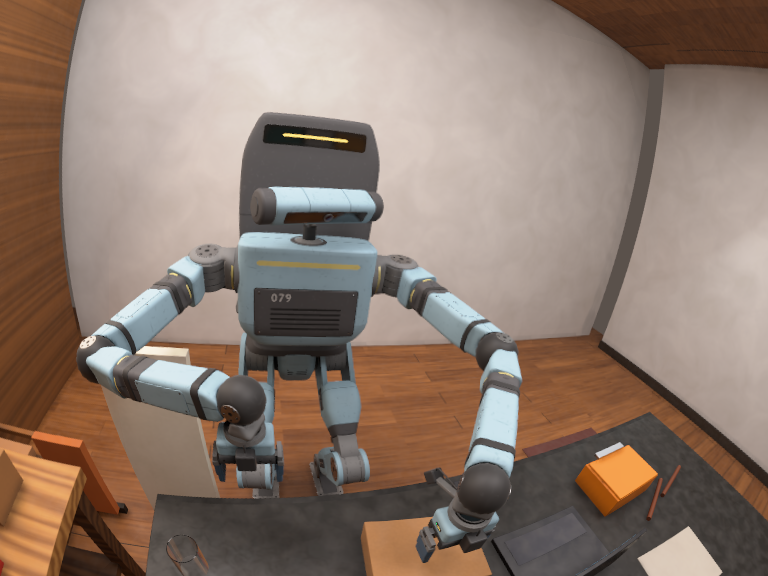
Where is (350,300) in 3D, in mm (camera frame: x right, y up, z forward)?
(-94, -35, 978)

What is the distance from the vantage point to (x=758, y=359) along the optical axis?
164.1 centimetres

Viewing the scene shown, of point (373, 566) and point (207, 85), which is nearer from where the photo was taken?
point (373, 566)

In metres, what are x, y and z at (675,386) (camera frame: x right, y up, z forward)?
(2.789, -0.942, 2.447)

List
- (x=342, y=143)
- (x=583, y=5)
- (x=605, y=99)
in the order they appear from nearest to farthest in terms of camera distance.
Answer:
(x=342, y=143) → (x=583, y=5) → (x=605, y=99)

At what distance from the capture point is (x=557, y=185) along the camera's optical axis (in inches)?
110.36

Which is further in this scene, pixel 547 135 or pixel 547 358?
pixel 547 358

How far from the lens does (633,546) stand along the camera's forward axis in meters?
0.549

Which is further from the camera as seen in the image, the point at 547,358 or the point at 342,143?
the point at 547,358

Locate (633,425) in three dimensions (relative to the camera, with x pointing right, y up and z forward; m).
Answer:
(0.944, -0.520, 1.022)

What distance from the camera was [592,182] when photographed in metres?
2.906

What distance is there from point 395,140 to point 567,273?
86.77 inches

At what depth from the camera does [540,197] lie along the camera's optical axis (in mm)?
2799

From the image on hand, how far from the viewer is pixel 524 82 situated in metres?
2.347

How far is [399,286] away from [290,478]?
3.890ft

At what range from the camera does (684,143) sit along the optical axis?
231.2cm

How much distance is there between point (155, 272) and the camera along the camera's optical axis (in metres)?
2.147

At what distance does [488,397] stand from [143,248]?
2.434 m

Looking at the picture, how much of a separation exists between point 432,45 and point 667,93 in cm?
260.5

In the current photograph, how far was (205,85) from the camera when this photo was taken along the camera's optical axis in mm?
1787

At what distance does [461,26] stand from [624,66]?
1987 millimetres

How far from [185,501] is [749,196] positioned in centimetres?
390.5

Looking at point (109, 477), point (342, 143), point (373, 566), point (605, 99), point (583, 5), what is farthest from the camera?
point (605, 99)
